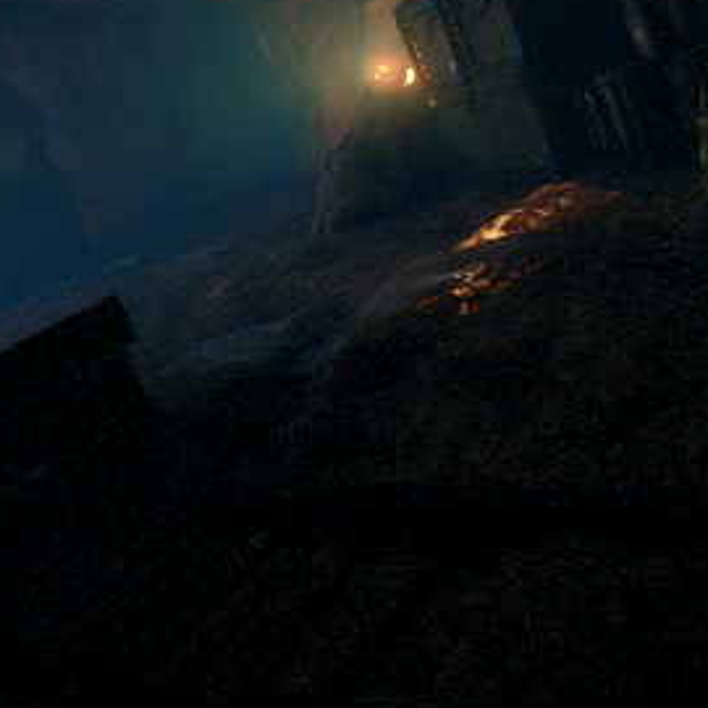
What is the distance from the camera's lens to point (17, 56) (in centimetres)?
1556

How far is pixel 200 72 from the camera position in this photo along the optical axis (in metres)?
18.9

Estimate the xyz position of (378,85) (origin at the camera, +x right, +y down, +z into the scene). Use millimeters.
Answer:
(268, -2925, 8704)

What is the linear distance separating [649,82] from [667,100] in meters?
0.18

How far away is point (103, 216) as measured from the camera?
54.4ft

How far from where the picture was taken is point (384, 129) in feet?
26.8

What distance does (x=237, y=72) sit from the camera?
19891 millimetres

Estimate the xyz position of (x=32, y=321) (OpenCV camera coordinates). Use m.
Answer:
(-4.74, -0.55, 12.23)

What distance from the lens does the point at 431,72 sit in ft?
25.2

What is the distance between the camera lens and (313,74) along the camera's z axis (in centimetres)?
1261

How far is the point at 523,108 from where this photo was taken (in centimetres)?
640

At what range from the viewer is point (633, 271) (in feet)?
11.2

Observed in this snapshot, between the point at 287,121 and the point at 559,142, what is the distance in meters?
16.2

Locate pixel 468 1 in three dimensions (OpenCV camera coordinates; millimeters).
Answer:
(930, -2883, 6486)
